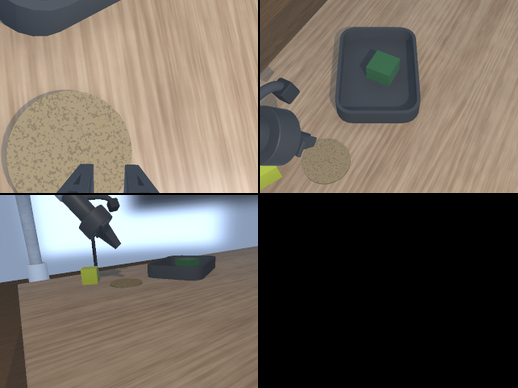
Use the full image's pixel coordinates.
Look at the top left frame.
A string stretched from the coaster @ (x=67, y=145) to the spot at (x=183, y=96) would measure 108 mm.
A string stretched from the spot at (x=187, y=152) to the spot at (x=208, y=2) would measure 148 mm.
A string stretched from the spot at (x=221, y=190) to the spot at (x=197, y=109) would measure 71 mm.
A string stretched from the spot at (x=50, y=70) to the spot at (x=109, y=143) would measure 69 mm.
